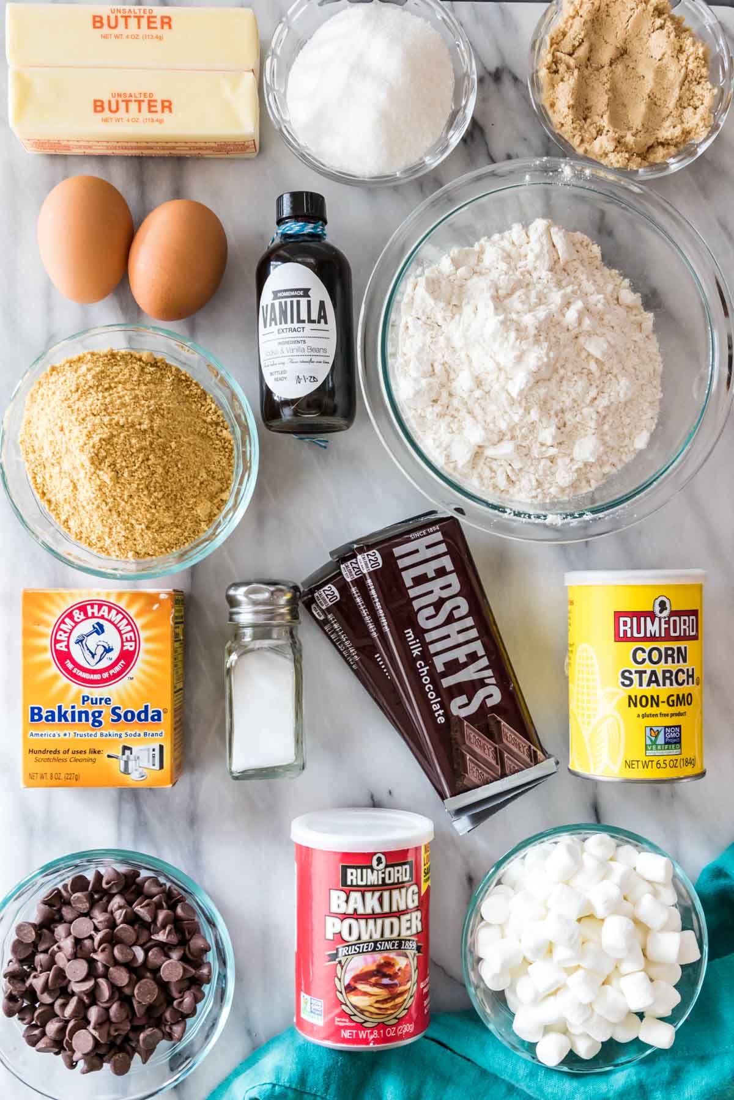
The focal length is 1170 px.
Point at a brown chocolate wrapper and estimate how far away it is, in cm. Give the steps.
Position in the image: (446, 665)
Edges: (391, 526), (501, 805)
Apparent size = √((501 − 391)² + (805 − 526)²) = 300 px
Actual size ≈ 14.7 cm
Depth = focal length × actual size ÷ apparent size = 1170 × 14.7 ÷ 300 = 57.3 cm
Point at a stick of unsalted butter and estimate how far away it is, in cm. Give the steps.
Position in the image: (133, 112)
Edges: (10, 108), (257, 117)
Apparent size = √((257 − 10)² + (117 − 108)²) = 247 px
Actual size ≈ 11.9 cm
Depth = focal length × actual size ÷ apparent size = 1170 × 11.9 ÷ 247 = 56.4 cm
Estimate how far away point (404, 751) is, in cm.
59.4
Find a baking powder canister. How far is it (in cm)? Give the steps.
Position in the image: (363, 927)
Edges: (361, 1048), (366, 808)
Apparent size = √((366 − 361)² + (1048 − 808)²) = 240 px
Actual size ≈ 10.9 cm
Depth = focal length × actual size ÷ apparent size = 1170 × 10.9 ÷ 240 = 53.1 cm
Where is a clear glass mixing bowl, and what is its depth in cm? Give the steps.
Position in the image: (498, 1003)
Edges: (470, 990), (703, 918)
Apparent size = √((703 − 470)² + (990 − 918)²) = 244 px
Actual size ≈ 11.6 cm
Depth = focal length × actual size ÷ apparent size = 1170 × 11.6 ÷ 244 = 55.6 cm
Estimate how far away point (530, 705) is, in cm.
59.7
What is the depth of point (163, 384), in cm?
54.5
